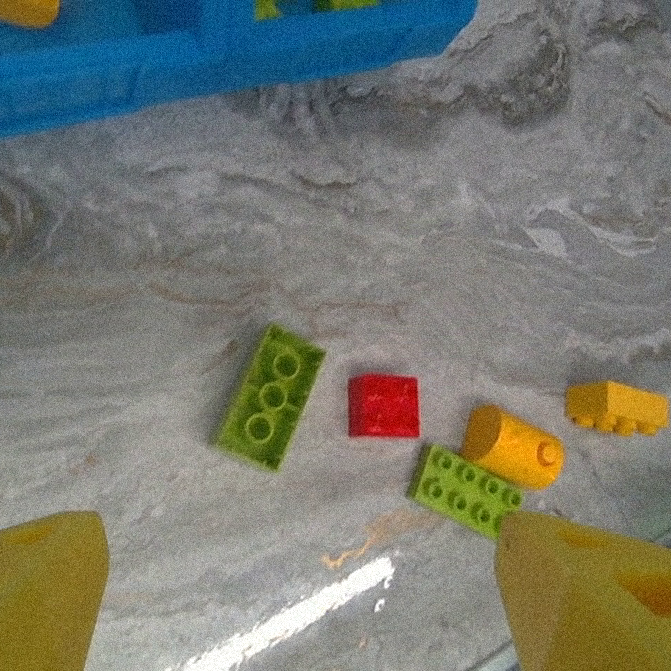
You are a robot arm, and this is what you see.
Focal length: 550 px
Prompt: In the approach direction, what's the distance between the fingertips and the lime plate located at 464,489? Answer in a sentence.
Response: It's 16.1 cm.

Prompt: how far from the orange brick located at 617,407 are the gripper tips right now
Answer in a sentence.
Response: Distance is 28.7 cm.

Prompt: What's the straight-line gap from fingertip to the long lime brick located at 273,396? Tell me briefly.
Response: Approximately 17.0 cm.

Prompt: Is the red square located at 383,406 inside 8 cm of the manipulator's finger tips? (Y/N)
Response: N

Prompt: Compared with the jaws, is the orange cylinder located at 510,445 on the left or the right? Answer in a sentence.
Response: Pretty sure it's right.

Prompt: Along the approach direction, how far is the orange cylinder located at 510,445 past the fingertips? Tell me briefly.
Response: 16.6 cm forward.

